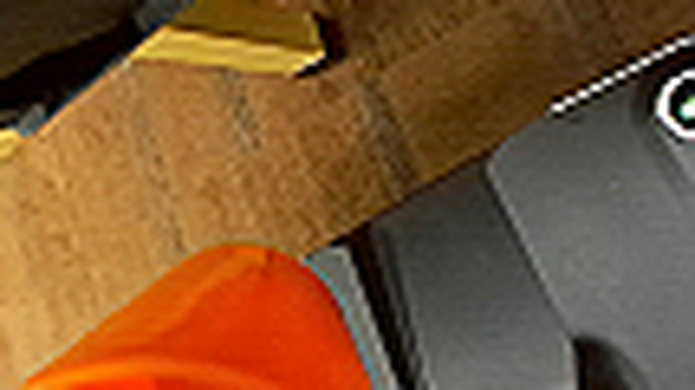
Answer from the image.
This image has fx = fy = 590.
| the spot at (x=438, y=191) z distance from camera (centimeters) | 67.5 |
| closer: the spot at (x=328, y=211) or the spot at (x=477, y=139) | spot at (x=477, y=139) |
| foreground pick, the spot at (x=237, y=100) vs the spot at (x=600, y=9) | spot at (x=600, y=9) |
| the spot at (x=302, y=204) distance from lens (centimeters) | 109.5 |
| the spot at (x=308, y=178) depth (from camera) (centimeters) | 108.5 |
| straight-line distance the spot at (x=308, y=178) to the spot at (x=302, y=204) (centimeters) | 5.1 |
